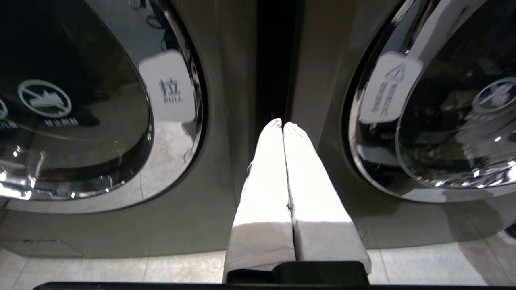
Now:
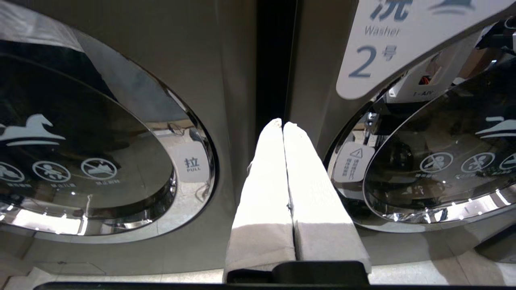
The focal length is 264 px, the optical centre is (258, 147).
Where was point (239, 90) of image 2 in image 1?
out of view
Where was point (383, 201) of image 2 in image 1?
[416, 157]
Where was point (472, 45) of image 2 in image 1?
out of view
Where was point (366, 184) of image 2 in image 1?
[401, 128]
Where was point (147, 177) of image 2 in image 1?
[113, 115]
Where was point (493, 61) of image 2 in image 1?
out of view
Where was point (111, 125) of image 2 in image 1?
[46, 13]
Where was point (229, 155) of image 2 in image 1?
[221, 77]
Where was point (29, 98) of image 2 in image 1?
out of view
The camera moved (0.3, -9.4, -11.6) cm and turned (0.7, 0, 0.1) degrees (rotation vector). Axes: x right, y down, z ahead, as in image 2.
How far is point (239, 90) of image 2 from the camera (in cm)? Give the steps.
Same point in image 1: out of view, so can't triangulate
Estimated depth ~ 33.8 cm
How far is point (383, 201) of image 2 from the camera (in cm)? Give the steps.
Same point in image 1: (416, 157)
Lens distortion: small
Without the rotation = (416, 157) rotated by (-0.7, 0, -0.1) degrees = (416, 160)
Shift in y = 160 - 201 = -41 px
Pixels from centre = 160 - 147 = 13 px
Depth = (focal length * move down - pixels from centre * move ahead) / shift = (264 * (-9.4) - 13 * (-11.6)) / (-41) = (-2481.6 - (-150.8)) / (-41) = -2330.8 / (-41) = 56.8 cm
